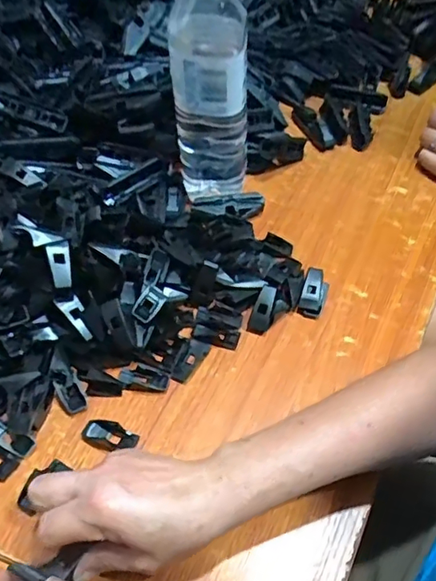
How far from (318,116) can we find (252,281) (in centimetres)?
27.3

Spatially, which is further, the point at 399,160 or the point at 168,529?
the point at 399,160

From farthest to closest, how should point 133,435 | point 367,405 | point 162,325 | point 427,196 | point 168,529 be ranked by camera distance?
point 427,196, point 162,325, point 133,435, point 367,405, point 168,529

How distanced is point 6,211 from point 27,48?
30.0cm

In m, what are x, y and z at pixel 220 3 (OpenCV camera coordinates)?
(0.006, -0.220, 0.484)

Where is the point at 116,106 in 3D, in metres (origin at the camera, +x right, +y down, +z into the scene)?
(-0.094, -0.169, 0.582)

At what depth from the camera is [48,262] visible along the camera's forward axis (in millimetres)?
453

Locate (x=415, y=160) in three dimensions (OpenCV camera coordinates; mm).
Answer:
(231, -146, 641)

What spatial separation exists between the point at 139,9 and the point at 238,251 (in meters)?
0.300

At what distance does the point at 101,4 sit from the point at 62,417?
0.478 metres

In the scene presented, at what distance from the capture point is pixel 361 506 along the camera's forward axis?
373 mm

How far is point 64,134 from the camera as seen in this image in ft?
1.980

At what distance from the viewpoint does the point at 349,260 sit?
1.770 ft

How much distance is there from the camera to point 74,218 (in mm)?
502

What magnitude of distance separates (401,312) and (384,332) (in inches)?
1.21

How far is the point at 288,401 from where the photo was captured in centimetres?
43.8

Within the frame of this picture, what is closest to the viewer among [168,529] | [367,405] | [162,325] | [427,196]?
[168,529]

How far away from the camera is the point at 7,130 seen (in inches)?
24.14

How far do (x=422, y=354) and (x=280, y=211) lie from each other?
0.879 ft

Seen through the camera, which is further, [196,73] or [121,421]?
[196,73]

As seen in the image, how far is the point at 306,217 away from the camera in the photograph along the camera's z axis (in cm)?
57.8

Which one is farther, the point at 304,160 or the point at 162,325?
the point at 304,160

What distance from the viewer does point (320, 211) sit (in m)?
0.585
